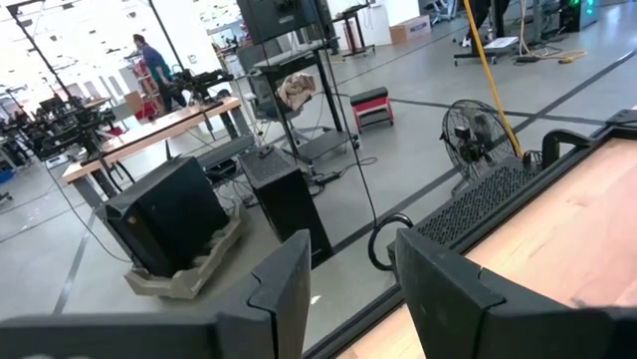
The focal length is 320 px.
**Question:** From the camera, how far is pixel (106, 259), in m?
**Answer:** 2.701 m.

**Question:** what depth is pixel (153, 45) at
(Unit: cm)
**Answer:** The camera is 390.3 cm from pixel (153, 45).

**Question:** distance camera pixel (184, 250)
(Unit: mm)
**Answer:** I'd say 1996 mm.

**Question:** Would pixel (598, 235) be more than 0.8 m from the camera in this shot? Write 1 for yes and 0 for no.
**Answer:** 0

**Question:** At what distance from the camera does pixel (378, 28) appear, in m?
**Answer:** I'd say 5.841 m.

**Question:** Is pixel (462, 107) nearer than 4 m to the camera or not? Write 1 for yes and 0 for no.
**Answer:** 1

